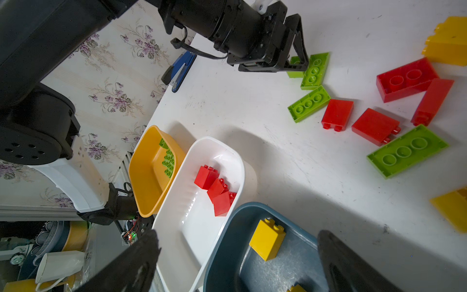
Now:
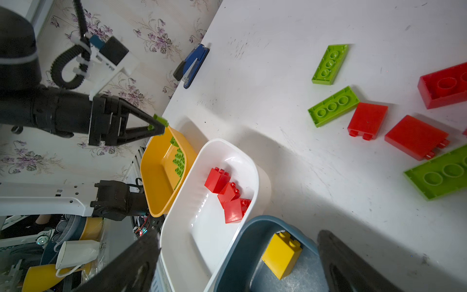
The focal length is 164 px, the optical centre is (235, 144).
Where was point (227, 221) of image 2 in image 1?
[216, 214]
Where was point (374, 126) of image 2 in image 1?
[343, 119]
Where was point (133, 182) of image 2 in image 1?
[121, 187]
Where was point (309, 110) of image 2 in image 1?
[289, 108]
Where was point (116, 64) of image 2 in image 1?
moved
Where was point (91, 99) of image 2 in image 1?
moved
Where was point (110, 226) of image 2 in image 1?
[95, 234]
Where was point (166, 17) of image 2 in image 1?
[154, 23]
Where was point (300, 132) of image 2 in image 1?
[281, 128]
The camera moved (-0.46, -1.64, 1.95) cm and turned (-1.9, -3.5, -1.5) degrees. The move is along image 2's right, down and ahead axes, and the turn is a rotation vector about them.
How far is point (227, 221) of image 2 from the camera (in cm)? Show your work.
Same point in image 1: (216, 214)
Lens distortion: small, but non-square pixels can throw off triangulation
Depth by eye: about 29.0 cm
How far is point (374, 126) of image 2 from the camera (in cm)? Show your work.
Same point in image 1: (343, 119)
Lens distortion: small
Without the rotation = (343, 119) rotated by (1.9, 3.5, 1.5) degrees = (359, 115)
Shift in x = 359 - 374 = -15 px
Pixels from centre = 359 - 235 = 124 px
Depth = (focal length * move right - pixels from centre * move ahead) / shift = (164 * (-0.46) - 124 * 1.95) / (-15) = (-75.44 - 241.8) / (-15) = -317.24 / (-15) = 21.1 cm
